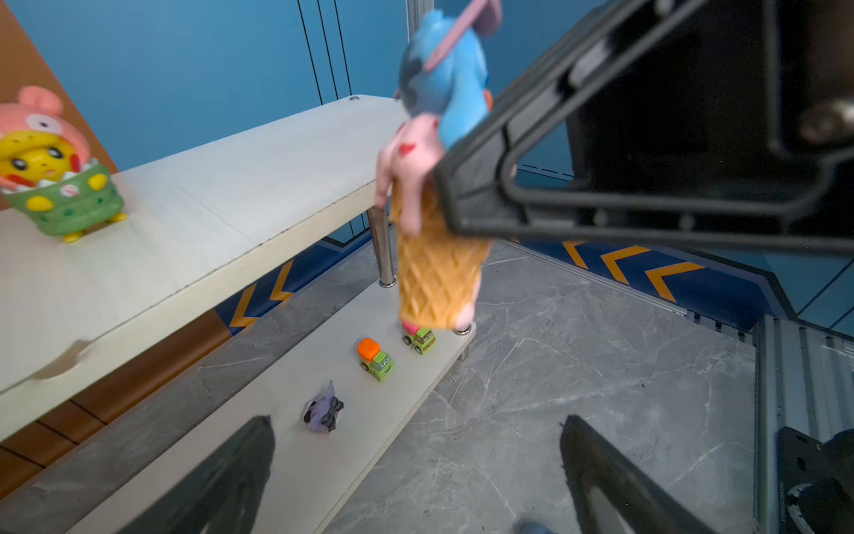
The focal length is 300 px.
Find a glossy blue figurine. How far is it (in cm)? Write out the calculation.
Location: (443, 67)
Opposite edges: (400, 66), (487, 76)
Span in pixels = √((487 - 400)² + (76 - 66)²) = 88 px
Physical span ≈ 2.1 cm
Distance = focal length × physical span / span in pixels = 300 × 2.1 / 88 = 7.2 cm
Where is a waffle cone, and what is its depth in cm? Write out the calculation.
Location: (440, 258)
Opposite edges: (397, 245), (480, 270)
Span in pixels = √((480 - 397)² + (270 - 245)²) = 87 px
Physical span ≈ 2.3 cm
Distance = focal length × physical span / span in pixels = 300 × 2.3 / 87 = 7.9 cm
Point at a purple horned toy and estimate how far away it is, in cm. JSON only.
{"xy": [321, 412], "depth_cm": 33.8}
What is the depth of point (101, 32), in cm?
33.5
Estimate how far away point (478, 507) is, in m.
0.35
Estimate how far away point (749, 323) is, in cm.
53.9
